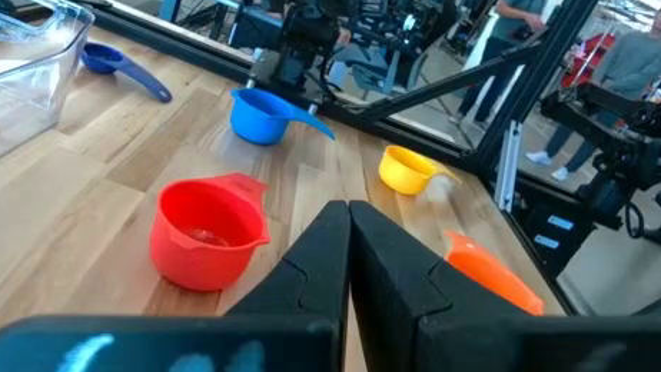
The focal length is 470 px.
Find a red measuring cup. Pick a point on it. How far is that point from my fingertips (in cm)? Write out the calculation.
Where the fingertips would meet: pixel (352, 223), depth ≈ 11.0 cm
Red measuring cup: pixel (209, 232), depth ≈ 36.4 cm
Forward = object depth − fingertip depth = 36.4 − 11.0 = 25.4 cm
Right of the fingertips ≈ -8.8 cm
Down from the fingertips ≈ 5.1 cm
Straight-line distance = √(forward² + right² + down²) = √(25.4² + (-8.8)² + 5.1²) = 27.4 cm
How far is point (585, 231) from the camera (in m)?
0.858
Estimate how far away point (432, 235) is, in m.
0.540
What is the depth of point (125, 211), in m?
0.372
